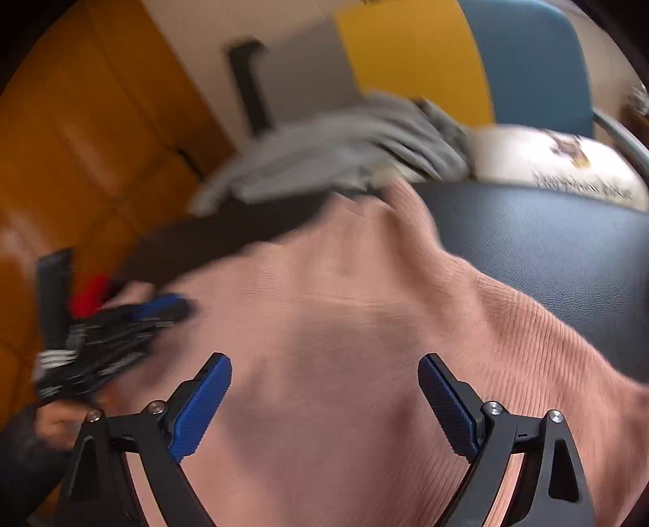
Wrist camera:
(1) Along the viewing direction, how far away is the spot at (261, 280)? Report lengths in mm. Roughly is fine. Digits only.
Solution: 220
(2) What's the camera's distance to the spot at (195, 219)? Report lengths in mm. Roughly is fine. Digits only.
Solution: 465
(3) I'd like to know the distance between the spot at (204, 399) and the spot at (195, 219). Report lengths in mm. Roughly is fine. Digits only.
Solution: 479
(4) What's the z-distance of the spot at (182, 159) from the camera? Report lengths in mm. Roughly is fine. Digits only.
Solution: 940
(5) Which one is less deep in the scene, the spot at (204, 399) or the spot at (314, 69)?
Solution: spot at (204, 399)
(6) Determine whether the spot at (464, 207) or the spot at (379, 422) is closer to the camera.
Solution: spot at (379, 422)
